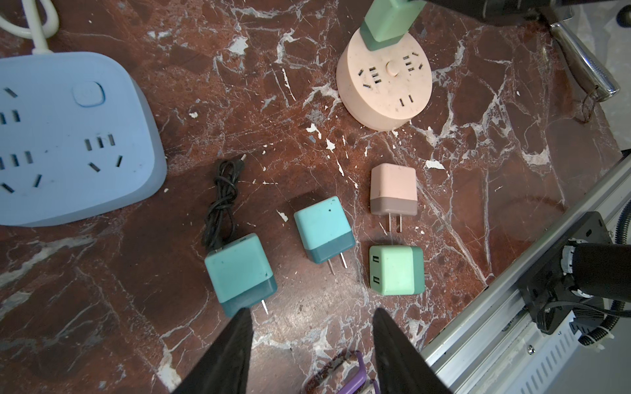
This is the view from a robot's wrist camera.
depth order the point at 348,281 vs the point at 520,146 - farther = point at 520,146
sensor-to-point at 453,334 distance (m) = 0.242
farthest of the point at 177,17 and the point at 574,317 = point at 574,317
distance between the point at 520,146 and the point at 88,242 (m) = 0.492
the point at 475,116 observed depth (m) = 0.295
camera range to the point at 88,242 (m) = 0.161
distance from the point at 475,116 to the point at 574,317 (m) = 0.289
